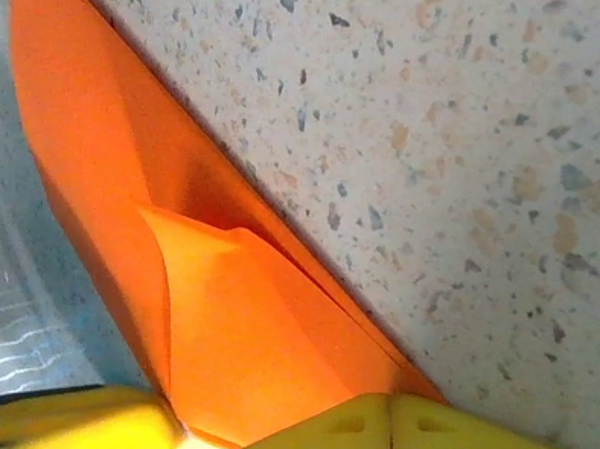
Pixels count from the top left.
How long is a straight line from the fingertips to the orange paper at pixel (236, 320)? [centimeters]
The straight-line distance between the gripper tips and the orange paper at pixel (236, 320) is 4.3 centimetres.
